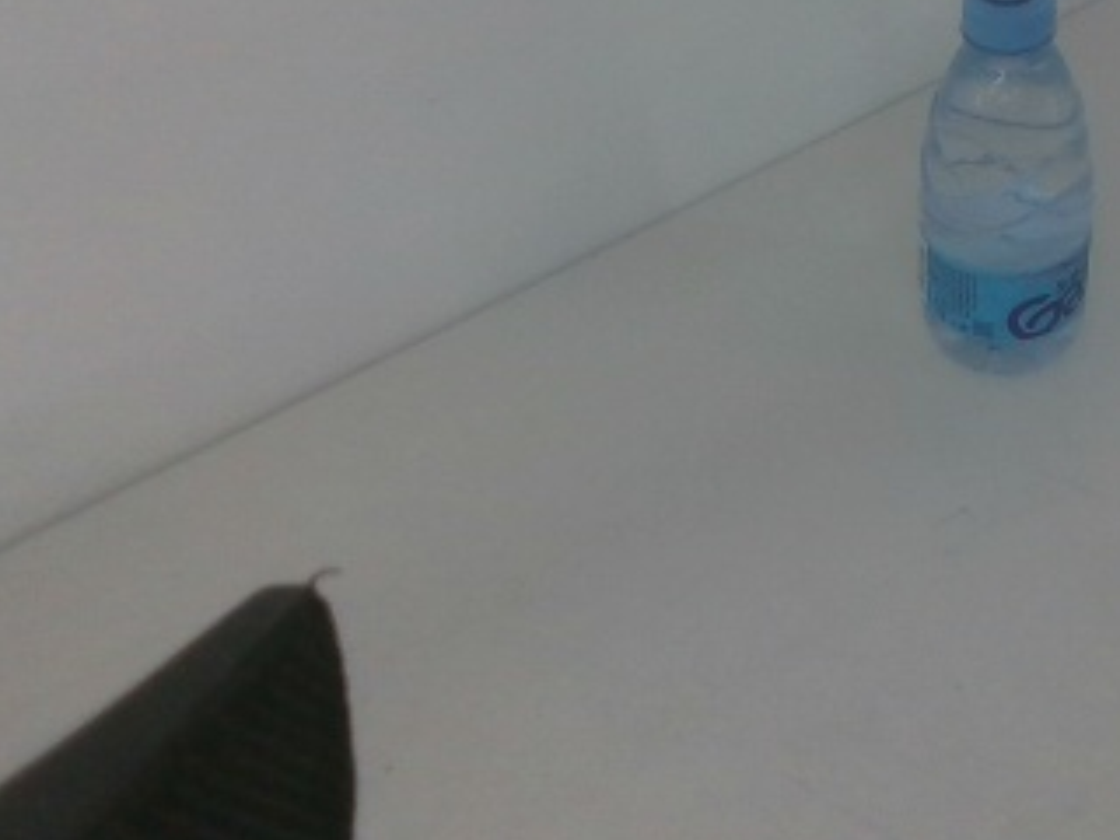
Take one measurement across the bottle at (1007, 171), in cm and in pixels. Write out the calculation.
True size ≈ 6.1 cm
Edge pixels: (922, 171), (1090, 171)
Apparent size = 1090 − 922 = 168 px
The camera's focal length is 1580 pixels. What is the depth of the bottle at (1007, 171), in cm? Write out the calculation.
Distance from the camera = focal length × true size / apparent size = 1580 × 6.1 / 168 = 57.4 cm
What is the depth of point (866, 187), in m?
0.723
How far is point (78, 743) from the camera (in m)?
0.092
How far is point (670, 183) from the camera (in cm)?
71.1
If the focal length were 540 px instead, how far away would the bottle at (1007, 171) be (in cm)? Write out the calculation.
Distance from the camera = focal length × true size / apparent size = 540 × 6.1 / 168 = 19.6 cm
